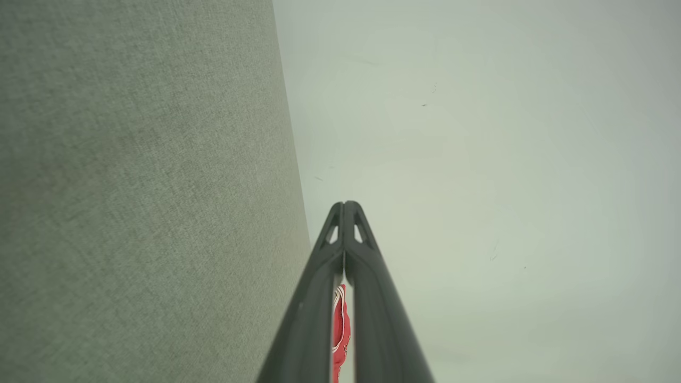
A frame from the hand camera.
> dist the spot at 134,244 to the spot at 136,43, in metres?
0.113m
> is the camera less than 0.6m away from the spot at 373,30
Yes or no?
yes
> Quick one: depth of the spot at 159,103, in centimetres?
15.6cm
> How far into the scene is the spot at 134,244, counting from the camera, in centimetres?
14.2cm
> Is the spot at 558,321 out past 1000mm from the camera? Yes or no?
no
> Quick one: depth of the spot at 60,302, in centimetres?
10.6cm
